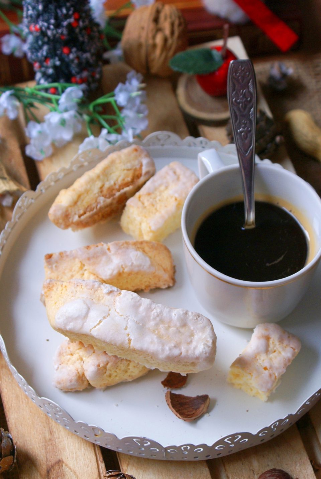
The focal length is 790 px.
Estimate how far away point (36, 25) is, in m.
0.478
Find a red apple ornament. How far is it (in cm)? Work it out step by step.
Pixel: (217, 76)
Endpoints: (208, 94), (229, 49)
Apparent size = √((229 − 208)² + (94 − 49)²) = 50 px
Real size ≈ 3.2 cm
Distance from the camera = focal length × real size / apparent size = 790 × 3.2 / 50 = 50.6 cm
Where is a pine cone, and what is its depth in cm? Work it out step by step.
Pixel: (262, 135)
Endpoints: (227, 124), (282, 141)
Apparent size = √((282 − 227)² + (141 − 124)²) = 58 px
Real size ≈ 3.5 cm
Distance from the camera = focal length × real size / apparent size = 790 × 3.5 / 58 = 47.7 cm
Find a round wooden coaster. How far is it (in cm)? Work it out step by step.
Pixel: (200, 101)
Endpoints: (177, 84), (227, 119)
Apparent size = √((227 − 177)² + (119 − 84)²) = 61 px
Real size ≈ 4.0 cm
Distance from the camera = focal length × real size / apparent size = 790 × 4.0 / 61 = 51.8 cm
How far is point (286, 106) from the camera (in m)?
0.539
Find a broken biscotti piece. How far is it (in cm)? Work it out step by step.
Pixel: (131, 325)
Endpoints: (44, 296), (214, 354)
Apparent size = √((214 − 44)² + (354 − 296)²) = 180 px
Real size ≈ 8.5 cm
Distance from the camera = focal length × real size / apparent size = 790 × 8.5 / 180 = 37.3 cm
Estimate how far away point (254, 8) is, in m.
0.543
